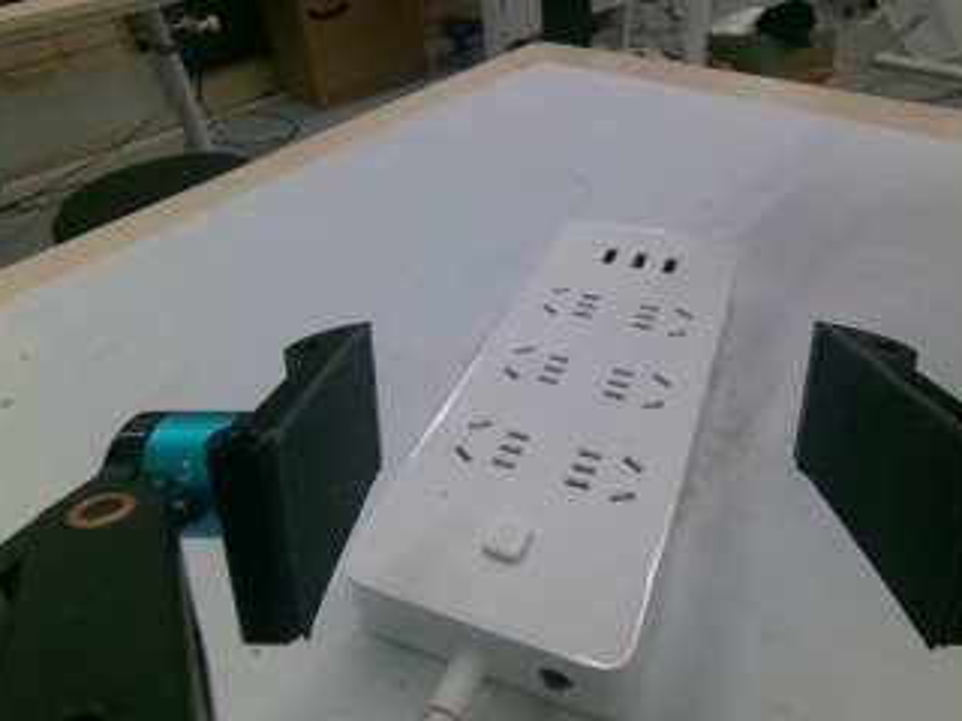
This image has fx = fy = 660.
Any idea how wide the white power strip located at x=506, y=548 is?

84 mm

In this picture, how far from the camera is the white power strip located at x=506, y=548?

The depth is 185 mm.

